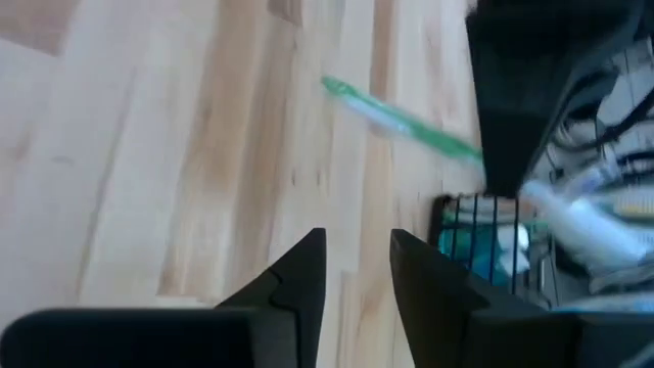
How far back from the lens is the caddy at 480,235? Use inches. I'd estimate 14 inches.
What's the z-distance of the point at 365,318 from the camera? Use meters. Around 0.32 meters.
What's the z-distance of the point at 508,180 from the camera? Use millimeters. 144 millimeters.
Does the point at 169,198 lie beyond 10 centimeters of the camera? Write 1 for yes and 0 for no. 1
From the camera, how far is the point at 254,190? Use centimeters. Close to 28 centimeters.
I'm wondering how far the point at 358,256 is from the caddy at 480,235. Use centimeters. Around 13 centimeters, point to point.
